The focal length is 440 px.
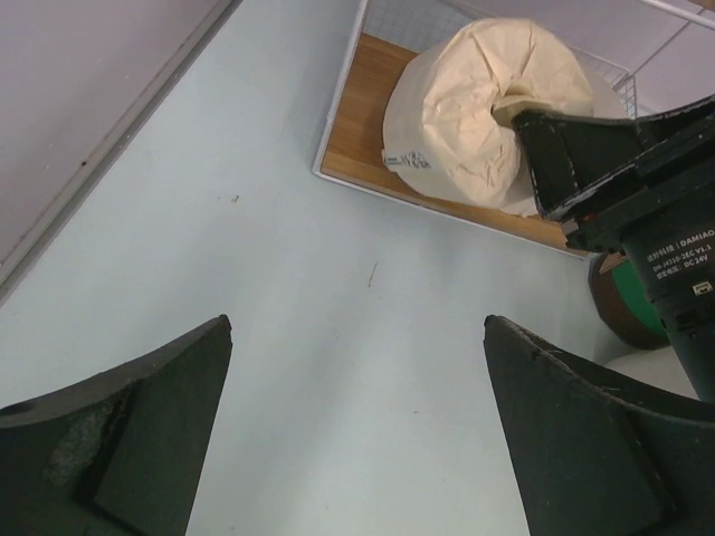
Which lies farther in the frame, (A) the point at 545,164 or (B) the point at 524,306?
(B) the point at 524,306

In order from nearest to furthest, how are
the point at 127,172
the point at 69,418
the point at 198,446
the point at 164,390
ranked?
the point at 69,418 → the point at 164,390 → the point at 198,446 → the point at 127,172

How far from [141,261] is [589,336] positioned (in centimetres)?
41.4

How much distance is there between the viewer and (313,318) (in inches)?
14.35

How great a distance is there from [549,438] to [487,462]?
293 mm

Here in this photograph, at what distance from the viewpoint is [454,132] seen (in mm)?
254

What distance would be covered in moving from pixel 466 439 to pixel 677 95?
54.1 cm

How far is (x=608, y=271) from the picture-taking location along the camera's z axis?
1.402 ft

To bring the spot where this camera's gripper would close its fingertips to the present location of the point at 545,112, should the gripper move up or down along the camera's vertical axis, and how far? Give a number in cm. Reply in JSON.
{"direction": "up", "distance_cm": 11.5}

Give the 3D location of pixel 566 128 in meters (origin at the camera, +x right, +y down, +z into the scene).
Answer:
(0.120, -0.083, 0.254)

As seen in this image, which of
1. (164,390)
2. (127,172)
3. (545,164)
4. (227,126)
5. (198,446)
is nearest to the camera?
(164,390)

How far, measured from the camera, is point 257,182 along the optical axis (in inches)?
15.55

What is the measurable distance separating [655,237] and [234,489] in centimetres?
30.7

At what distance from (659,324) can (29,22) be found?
21.29 inches

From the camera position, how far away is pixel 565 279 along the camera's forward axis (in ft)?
1.457

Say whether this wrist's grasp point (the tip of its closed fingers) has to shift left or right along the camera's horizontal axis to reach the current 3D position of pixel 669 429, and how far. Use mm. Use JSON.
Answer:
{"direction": "right", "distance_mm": 45}

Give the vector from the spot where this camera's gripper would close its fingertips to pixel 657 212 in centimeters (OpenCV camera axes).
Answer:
(14.8, -4.7, 6.3)

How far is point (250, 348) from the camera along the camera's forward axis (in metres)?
0.343

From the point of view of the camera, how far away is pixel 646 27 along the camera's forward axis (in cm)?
51.6

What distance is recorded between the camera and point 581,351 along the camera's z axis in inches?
16.52

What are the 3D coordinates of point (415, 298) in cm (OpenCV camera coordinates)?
(4.8, 2.5, 39.5)

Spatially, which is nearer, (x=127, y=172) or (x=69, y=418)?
(x=69, y=418)

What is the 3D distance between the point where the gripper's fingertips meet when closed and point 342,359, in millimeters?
217

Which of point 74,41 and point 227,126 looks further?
point 227,126

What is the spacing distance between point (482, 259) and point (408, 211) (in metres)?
0.086

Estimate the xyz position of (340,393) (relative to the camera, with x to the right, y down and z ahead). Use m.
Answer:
(-0.017, 0.098, 0.349)

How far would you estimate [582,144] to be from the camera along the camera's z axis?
0.245 m
